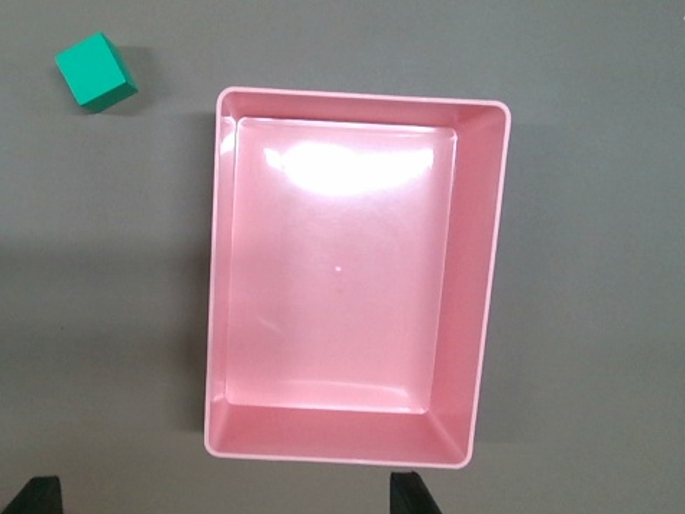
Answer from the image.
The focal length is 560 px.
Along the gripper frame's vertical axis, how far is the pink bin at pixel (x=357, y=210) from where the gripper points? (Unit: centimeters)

For the arm to point straight at the pink bin at pixel (x=357, y=210), its up/down shift in the end effector's frame is 8.1 cm up.

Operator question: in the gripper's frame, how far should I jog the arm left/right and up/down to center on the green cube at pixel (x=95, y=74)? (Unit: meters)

It's 0.136 m to the left and 0.202 m up.

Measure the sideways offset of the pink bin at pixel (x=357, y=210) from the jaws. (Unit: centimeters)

Best guess: 10.8 cm to the right.

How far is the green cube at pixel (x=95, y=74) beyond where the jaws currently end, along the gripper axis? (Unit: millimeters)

Approx. 358 mm.

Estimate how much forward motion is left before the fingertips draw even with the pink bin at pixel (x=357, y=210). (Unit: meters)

About 0.406 m.

